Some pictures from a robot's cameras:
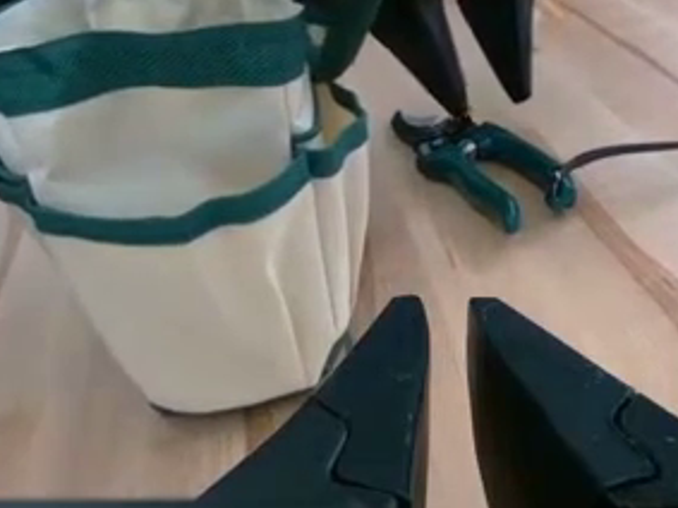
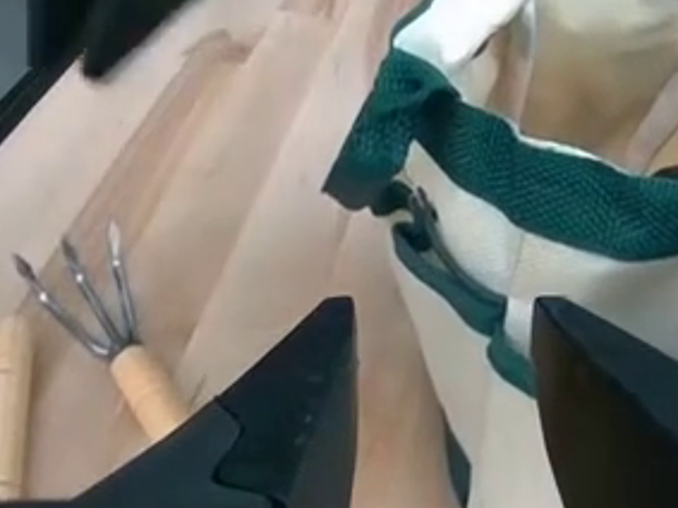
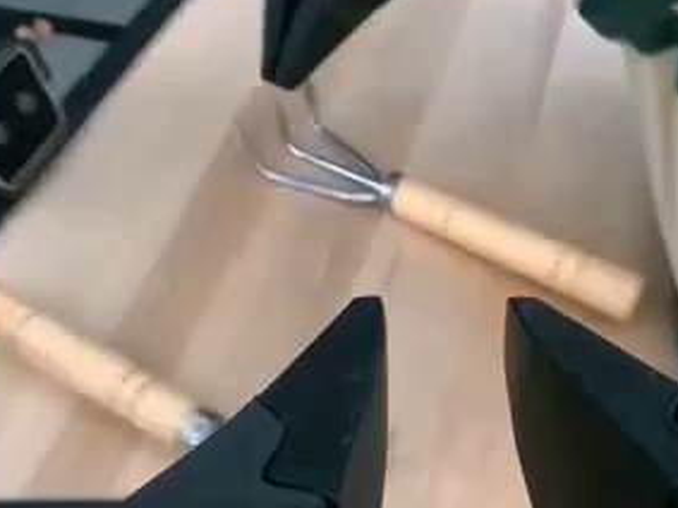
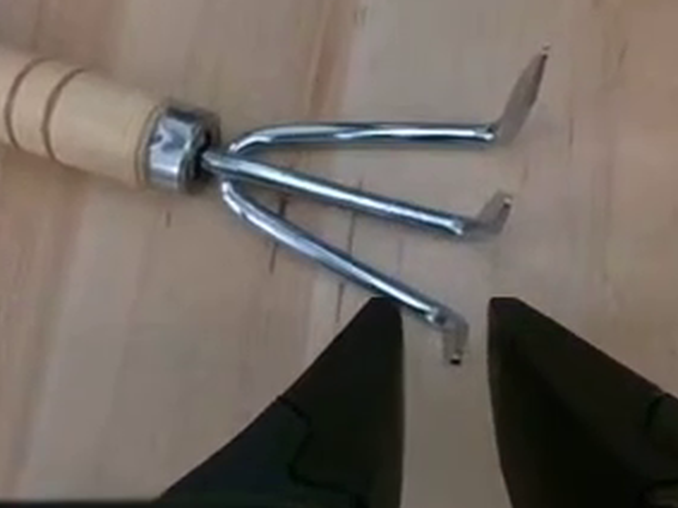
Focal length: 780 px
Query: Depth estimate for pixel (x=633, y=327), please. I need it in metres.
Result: approx. 0.121 m
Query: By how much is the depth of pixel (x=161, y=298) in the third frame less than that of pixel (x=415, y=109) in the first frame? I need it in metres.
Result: 0.209 m
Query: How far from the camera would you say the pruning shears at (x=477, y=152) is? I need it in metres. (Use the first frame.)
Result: approx. 0.415 m
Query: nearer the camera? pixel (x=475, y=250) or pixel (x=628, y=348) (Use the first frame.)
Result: pixel (x=628, y=348)
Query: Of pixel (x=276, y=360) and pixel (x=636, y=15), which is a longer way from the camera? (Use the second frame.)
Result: pixel (x=636, y=15)
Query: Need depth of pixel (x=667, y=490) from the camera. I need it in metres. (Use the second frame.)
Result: approx. 0.068 m
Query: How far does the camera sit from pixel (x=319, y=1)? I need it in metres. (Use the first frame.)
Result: approx. 0.247 m
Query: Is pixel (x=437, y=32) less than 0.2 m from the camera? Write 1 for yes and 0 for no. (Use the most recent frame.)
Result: 1
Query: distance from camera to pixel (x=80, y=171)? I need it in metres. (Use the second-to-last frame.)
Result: approx. 0.326 m
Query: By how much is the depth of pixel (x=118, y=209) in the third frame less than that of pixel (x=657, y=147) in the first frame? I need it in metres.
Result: 0.075 m
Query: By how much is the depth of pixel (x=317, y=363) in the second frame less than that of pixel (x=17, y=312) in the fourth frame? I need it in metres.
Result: 0.058 m
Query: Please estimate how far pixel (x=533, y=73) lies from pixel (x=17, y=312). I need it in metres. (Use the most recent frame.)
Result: approx. 0.099 m
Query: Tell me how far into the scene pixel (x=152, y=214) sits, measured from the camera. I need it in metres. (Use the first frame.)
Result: approx. 0.245 m
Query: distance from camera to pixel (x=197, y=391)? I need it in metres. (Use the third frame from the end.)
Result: approx. 0.305 m
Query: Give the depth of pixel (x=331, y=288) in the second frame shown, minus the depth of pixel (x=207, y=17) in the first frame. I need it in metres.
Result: 0.111 m
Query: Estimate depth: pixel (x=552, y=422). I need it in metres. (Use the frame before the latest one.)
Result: approx. 0.086 m
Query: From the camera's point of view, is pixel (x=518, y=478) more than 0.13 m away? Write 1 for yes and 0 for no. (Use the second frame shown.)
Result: 1
